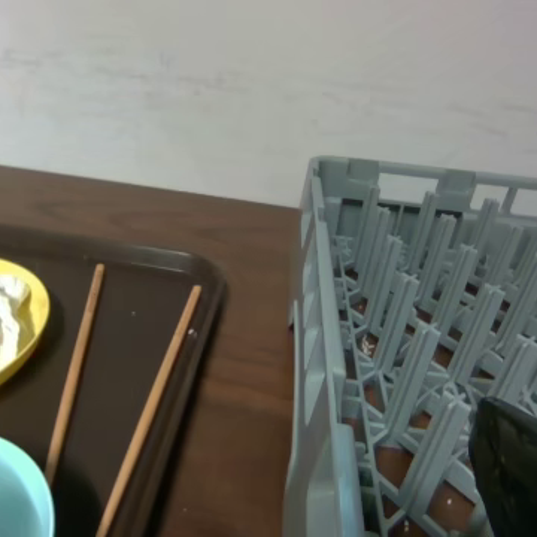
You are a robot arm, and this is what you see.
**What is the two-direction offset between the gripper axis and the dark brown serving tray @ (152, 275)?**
Move the gripper 66 mm left and 120 mm down.

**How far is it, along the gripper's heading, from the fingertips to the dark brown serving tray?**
Roughly 328 mm ahead of the tips.

